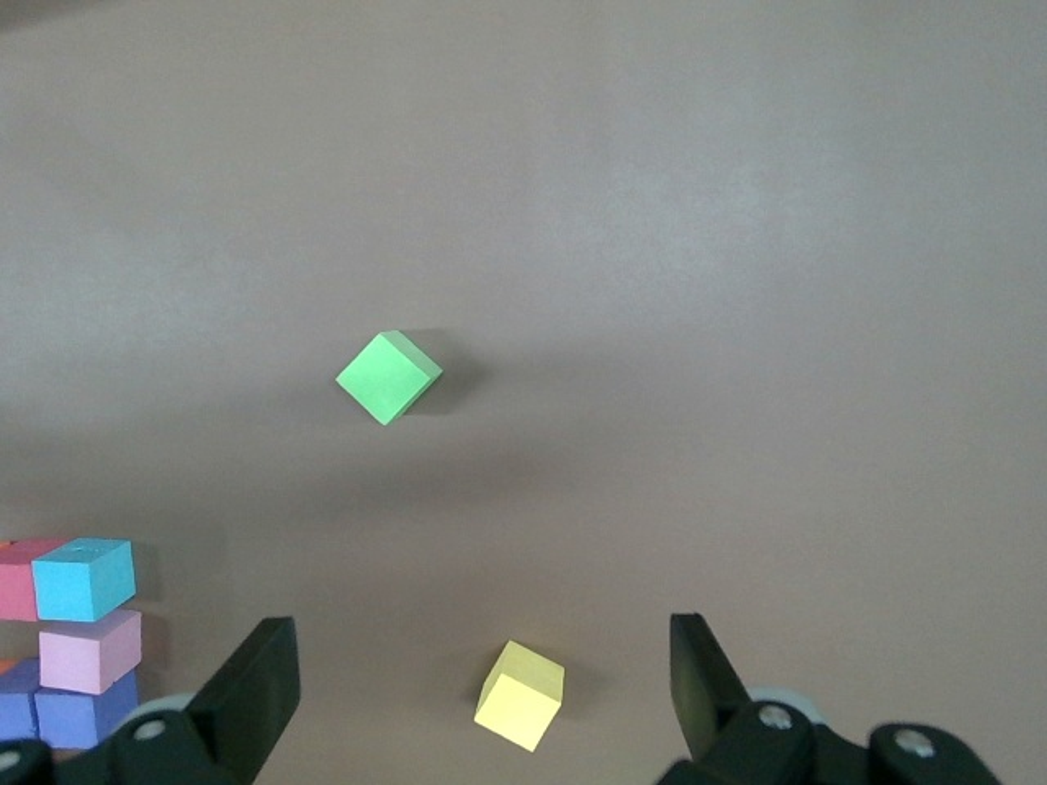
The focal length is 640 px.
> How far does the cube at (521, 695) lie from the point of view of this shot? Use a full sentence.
In camera coordinates, the cube at (521, 695) has a depth of 23.2in.
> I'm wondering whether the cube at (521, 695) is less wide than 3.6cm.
no
